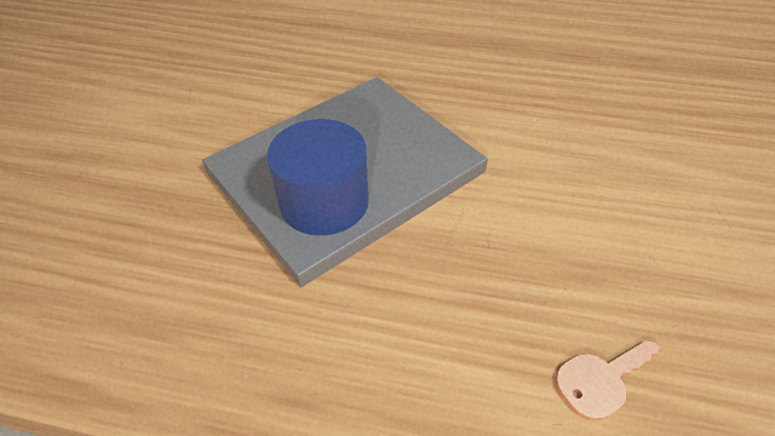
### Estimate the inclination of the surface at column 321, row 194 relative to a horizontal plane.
90°

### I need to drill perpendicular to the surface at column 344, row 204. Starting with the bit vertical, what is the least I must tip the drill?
90°

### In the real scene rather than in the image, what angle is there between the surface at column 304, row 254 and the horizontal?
0°

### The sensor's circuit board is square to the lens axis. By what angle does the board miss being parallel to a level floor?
40°

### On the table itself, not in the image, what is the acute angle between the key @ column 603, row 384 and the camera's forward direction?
62°

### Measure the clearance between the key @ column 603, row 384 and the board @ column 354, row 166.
105 millimetres

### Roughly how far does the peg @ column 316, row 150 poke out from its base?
35 millimetres

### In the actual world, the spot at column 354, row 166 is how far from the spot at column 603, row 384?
142 millimetres

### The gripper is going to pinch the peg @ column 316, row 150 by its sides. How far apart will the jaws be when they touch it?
47 millimetres

